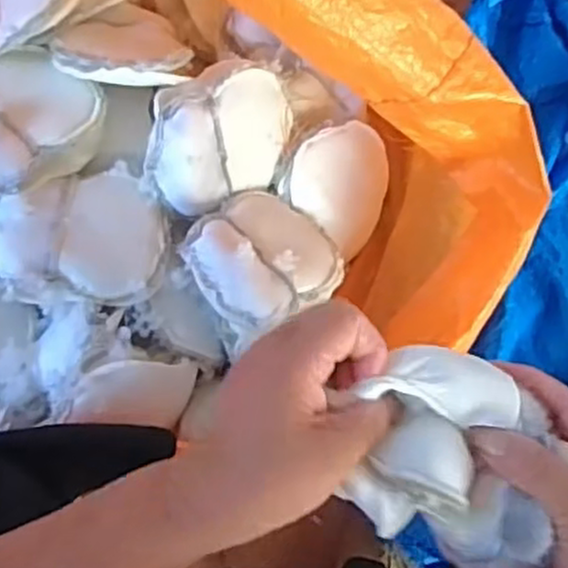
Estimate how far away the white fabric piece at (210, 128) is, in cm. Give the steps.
Opposite edges: (213, 64), (212, 210)
True size ≈ 15.6 cm
Size in pixels = √((213 − 212)² + (210 − 64)²) = 146 px
Focal length ≈ 740 px
Depth = focal length × true size ÷ size in pixels = 740 × 15.6 ÷ 146 = 79.1 cm
